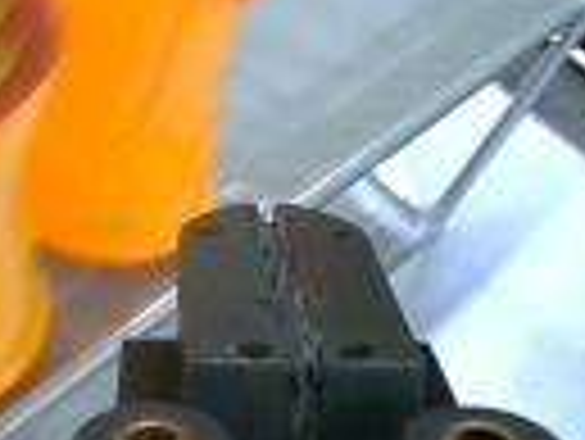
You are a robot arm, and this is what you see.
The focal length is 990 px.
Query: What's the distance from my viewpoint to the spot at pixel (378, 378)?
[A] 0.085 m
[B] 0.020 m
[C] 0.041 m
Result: A
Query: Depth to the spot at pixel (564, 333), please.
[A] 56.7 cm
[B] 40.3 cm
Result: A
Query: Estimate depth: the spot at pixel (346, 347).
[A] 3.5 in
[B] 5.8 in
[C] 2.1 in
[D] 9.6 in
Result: A
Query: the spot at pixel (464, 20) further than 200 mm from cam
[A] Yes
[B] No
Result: A
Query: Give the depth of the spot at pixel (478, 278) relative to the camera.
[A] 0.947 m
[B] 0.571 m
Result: B
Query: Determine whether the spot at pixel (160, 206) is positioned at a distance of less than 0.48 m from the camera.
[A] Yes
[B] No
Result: A
